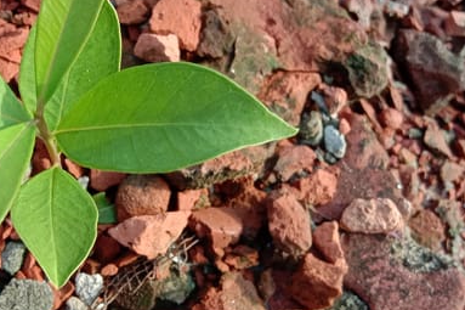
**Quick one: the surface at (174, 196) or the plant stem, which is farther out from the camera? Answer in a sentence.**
Of the two, the plant stem and the surface at (174, 196), the farther is the surface at (174, 196).

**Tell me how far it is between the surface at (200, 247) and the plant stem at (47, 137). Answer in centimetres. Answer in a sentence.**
The 3D distance between the surface at (200, 247) and the plant stem at (47, 137) comes to 7.4 cm.

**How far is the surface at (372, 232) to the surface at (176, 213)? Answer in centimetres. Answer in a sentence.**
In the real scene, the surface at (372, 232) and the surface at (176, 213) are separated by 6.7 cm, point to point.

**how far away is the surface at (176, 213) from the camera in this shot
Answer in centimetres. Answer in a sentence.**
The z-distance from the camera to the surface at (176, 213) is 30.6 cm.

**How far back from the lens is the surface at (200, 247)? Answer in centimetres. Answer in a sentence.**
The surface at (200, 247) is at a depth of 31.3 cm.

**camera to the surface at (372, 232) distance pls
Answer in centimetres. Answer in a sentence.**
The surface at (372, 232) lies at roughly 32.8 cm from the camera.

